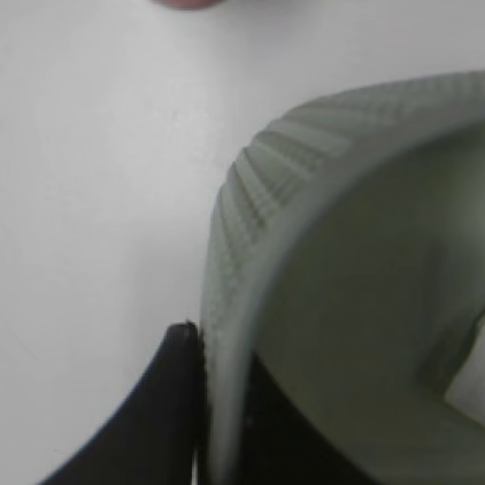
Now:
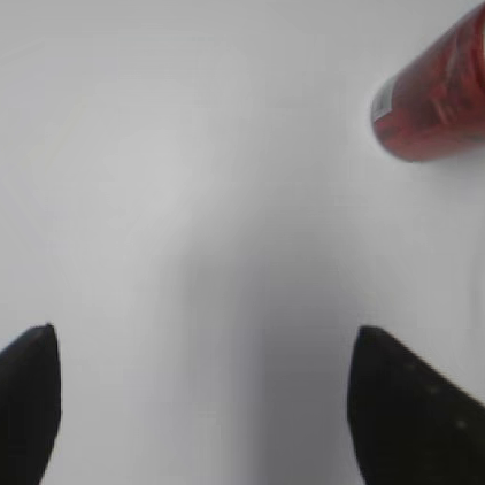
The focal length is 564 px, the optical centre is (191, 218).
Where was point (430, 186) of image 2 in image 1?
[259, 68]
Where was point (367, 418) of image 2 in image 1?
on the gripper
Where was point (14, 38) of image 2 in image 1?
out of view
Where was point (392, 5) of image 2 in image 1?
out of view
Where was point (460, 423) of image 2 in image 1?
on the gripper
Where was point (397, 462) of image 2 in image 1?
on the gripper
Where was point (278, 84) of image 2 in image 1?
out of view
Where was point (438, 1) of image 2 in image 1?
out of view
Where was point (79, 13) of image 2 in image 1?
out of view
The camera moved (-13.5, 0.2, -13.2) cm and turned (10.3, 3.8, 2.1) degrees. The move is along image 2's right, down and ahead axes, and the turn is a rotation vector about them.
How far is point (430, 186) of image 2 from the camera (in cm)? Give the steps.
Match in image 1: (259, 68)
Lens distortion: small
Without the rotation = (259, 68) rotated by (-10.3, -3.8, -2.1) degrees = (216, 172)
Shift in x = 216 - 430 = -214 px
Pixels from centre = 216 - 191 = 25 px
Depth = (focal length · move right - pixels from centre · move ahead) / shift = (564 · (-13.5) - 25 · (-13.2)) / (-214) = (-7614 - (-330)) / (-214) = -7284 / (-214) = 34.0 cm
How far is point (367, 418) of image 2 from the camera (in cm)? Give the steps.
Match in image 1: it moves with the camera, so can't triangulate
Depth ≈ 10.9 cm
